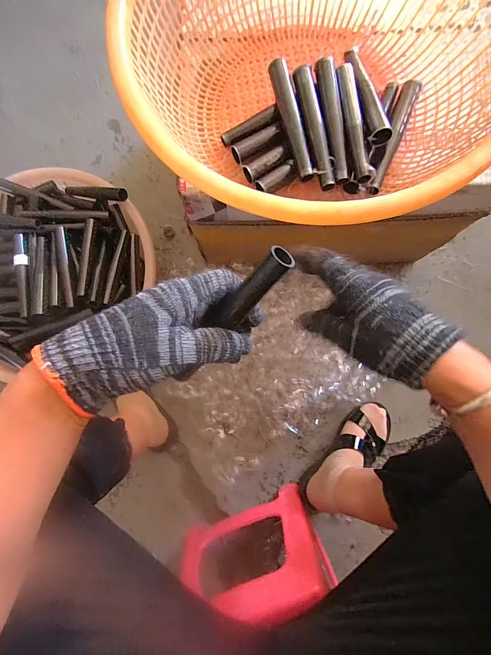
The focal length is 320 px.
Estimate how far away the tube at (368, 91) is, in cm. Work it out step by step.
Edge pixels: (353, 48), (383, 144)
Real size ≈ 12.1 cm
Size in pixels = sqrt((383 - 353)^2 + (144 - 48)^2) = 101 px
Distance = focal length * real size / size in pixels = 320 * 12.1 / 101 = 38.3 cm
